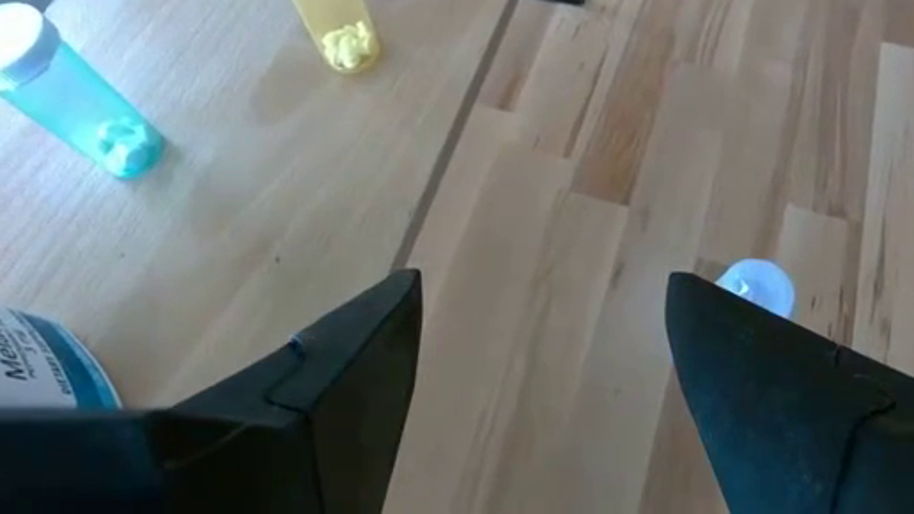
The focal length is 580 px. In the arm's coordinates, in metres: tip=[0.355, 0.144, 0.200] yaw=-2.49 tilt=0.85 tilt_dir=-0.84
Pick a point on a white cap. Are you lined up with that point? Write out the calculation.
White cap: pixel (0, 46)
Going straight down, the gripper lands at: (559, 432)
Error right in the image: about -0.150 m
Error up in the image: about 0.075 m
Image right, in the arm's axes = (cos(yaw), sin(yaw)) = (cos(-2.49), sin(-2.49)) = (-0.795, -0.606)
Image up, in the arm's axes = (-sin(yaw), cos(yaw)) = (0.606, -0.795)
Move = error right * image right + error up * image up = -0.150 * (-0.795, -0.606) + 0.075 * (0.606, -0.795) = (0.165, 0.031) m
Target = tip + move = (0.355, 0.144) + (0.165, 0.031) = (0.520, 0.175) m
Distance to move = sqrt(0.165^2 + 0.031^2) = 0.168 m
Lined up (within 0.02 m)? 0.168 >= 0.02, so no
